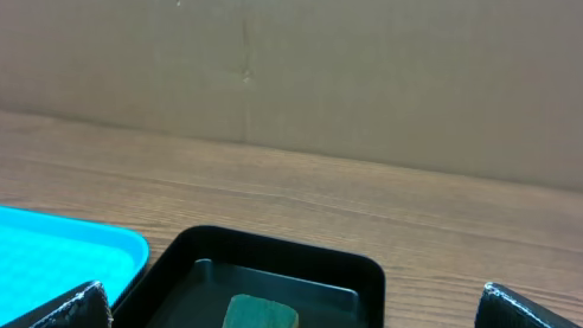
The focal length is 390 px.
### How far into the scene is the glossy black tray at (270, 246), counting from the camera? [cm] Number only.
35.9

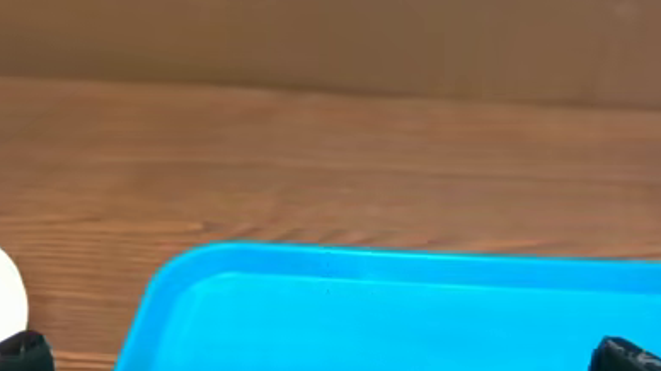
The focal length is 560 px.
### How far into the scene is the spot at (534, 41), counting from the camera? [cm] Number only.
58.6

